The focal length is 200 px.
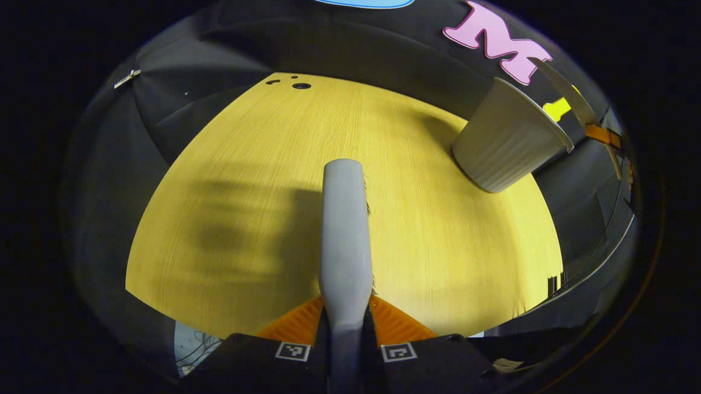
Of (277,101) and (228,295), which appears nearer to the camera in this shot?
(228,295)

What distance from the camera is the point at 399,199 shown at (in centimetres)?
28.8

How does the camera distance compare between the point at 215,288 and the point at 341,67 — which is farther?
the point at 341,67

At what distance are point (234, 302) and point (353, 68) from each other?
69.1cm

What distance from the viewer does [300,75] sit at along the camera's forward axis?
510 millimetres

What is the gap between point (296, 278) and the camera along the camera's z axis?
189mm

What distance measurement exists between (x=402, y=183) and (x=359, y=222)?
0.199 metres

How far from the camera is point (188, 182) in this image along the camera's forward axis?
22.1cm

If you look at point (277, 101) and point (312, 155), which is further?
point (277, 101)

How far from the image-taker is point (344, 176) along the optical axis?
0.513ft

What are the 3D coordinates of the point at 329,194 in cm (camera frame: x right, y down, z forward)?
(-1.6, -0.2, 14.7)

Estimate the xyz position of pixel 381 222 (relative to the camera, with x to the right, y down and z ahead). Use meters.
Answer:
(0.041, 0.039, 0.255)

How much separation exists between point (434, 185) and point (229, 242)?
1.118ft

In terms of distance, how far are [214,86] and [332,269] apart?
694 millimetres

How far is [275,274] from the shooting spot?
187mm

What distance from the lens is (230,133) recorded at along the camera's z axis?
0.975ft

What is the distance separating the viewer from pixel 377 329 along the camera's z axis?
0.084 m
